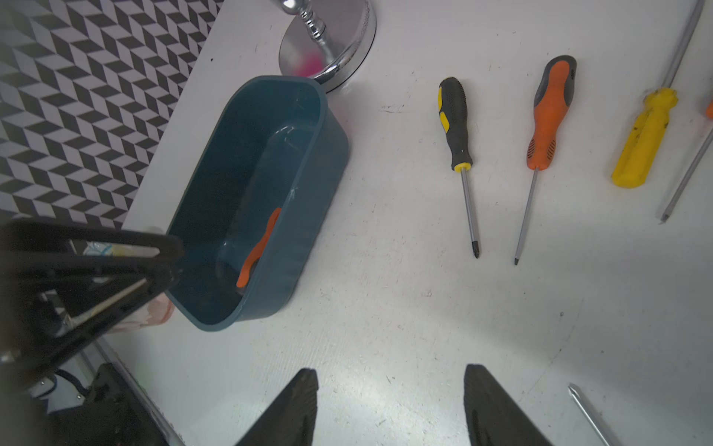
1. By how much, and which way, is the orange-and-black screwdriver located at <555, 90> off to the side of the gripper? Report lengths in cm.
13.1cm right
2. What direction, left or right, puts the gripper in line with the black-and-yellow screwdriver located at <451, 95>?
Right
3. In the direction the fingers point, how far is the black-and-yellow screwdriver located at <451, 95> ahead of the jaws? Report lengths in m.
Approximately 0.189m
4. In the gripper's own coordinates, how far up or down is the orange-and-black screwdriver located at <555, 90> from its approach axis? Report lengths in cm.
9.4cm up
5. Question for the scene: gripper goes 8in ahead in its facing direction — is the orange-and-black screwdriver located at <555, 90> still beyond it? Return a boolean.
False
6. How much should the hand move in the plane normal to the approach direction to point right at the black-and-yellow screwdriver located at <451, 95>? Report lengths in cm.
6.3cm right, 9.1cm up
